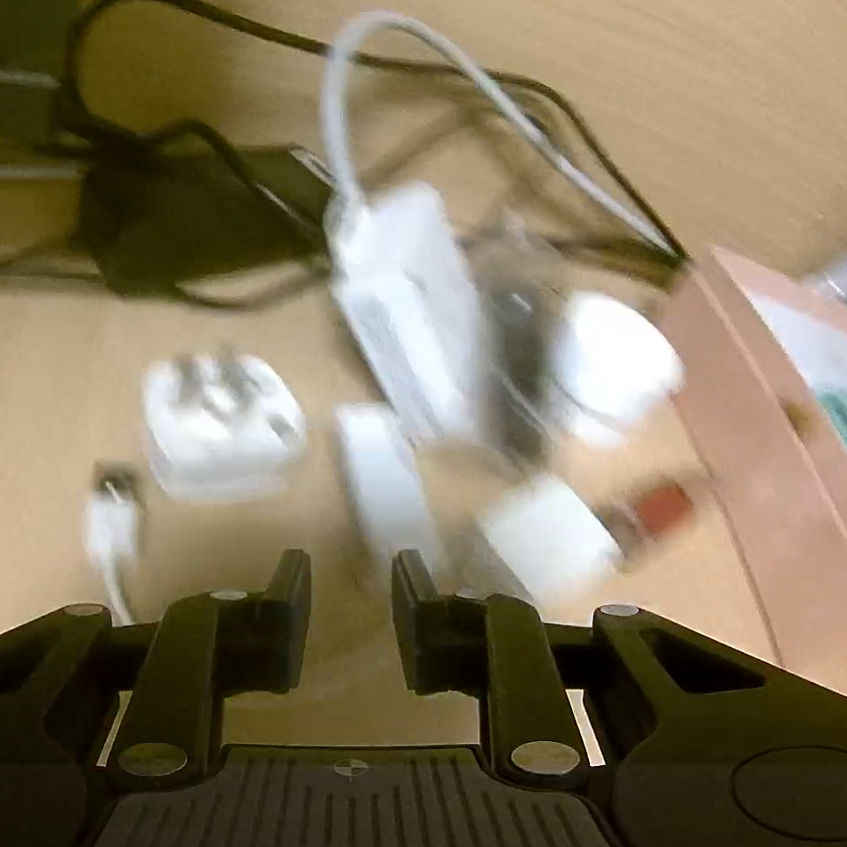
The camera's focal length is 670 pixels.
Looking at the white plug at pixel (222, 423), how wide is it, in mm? Just about 47 mm.
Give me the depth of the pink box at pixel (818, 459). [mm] Close to 210 mm.
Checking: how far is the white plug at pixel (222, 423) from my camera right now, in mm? I'd say 187 mm.
